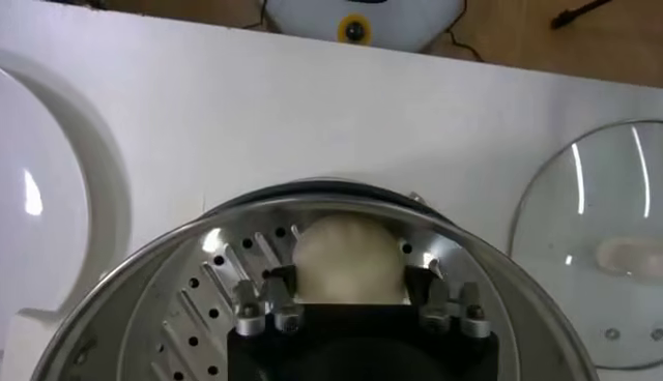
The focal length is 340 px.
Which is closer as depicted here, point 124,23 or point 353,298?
point 353,298

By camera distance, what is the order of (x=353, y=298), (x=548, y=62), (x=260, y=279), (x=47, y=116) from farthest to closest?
(x=548, y=62), (x=47, y=116), (x=260, y=279), (x=353, y=298)

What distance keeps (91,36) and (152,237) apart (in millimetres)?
217

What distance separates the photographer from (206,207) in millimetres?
366

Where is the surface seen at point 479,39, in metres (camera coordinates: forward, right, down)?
(1.094, 0.467, -0.494)

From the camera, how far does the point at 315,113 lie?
363mm

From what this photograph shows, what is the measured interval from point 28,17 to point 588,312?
685 millimetres

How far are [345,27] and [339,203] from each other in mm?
788

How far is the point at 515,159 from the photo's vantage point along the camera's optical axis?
1.228 feet

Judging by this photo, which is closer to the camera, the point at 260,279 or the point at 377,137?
the point at 260,279

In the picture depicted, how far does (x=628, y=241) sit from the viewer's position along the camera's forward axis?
13.80 inches

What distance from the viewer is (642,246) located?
0.34m

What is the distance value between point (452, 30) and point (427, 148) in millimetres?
902

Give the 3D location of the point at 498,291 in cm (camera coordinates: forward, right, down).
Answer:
(22.3, 10.8, 6.6)

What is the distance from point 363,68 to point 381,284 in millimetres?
241

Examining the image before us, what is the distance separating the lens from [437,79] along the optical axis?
365mm

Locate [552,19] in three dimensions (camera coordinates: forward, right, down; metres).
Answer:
(1.096, 0.709, -0.563)

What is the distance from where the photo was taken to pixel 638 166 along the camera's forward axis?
37.8 centimetres

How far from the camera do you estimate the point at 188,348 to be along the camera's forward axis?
9.11 inches

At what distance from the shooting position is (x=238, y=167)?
364 millimetres

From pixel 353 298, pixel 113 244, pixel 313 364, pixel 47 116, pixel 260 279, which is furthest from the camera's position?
pixel 113 244

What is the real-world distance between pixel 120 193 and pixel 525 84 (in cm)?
45.5

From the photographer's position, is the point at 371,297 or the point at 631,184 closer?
the point at 371,297
